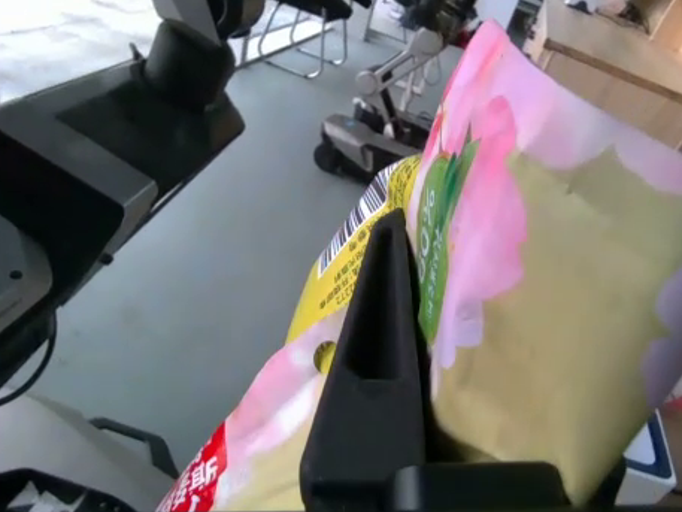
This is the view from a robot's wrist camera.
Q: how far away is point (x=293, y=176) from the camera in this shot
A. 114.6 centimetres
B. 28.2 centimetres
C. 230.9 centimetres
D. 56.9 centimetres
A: C
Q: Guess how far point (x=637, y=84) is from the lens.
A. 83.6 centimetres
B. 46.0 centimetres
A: A
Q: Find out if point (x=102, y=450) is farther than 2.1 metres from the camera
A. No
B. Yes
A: A
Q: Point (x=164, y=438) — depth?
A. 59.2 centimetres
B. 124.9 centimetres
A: B
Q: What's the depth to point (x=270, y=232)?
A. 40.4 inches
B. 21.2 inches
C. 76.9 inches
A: C
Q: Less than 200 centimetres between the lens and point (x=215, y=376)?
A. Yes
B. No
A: A
